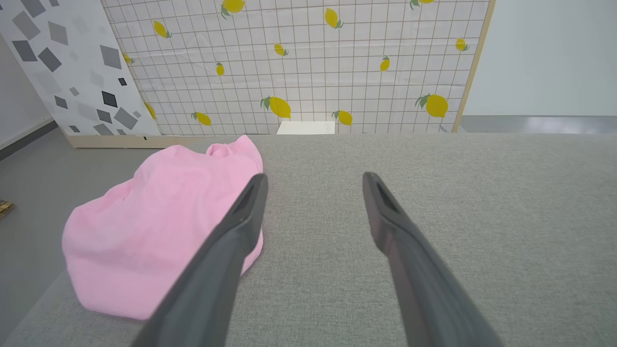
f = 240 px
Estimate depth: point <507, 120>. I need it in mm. ~1034mm
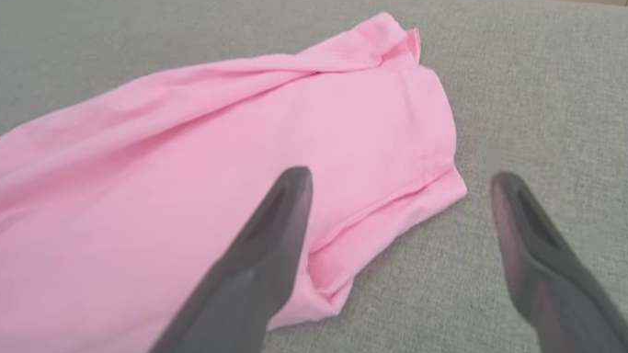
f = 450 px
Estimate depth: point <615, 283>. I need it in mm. ~171mm
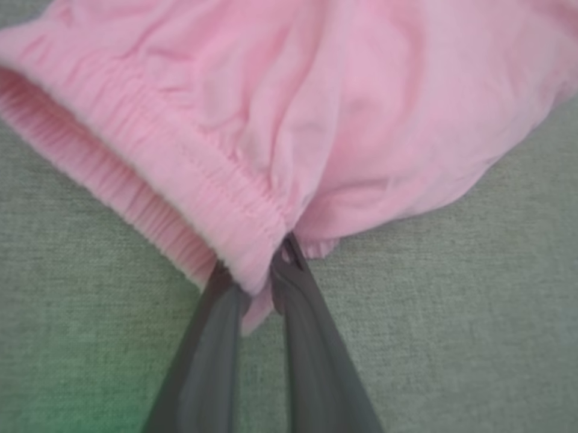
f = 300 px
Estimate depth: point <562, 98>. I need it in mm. ~162mm
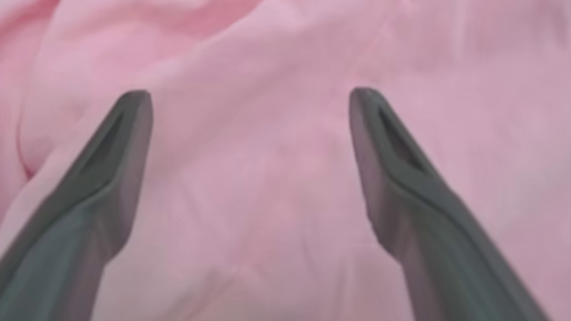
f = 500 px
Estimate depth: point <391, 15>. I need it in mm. ~141mm
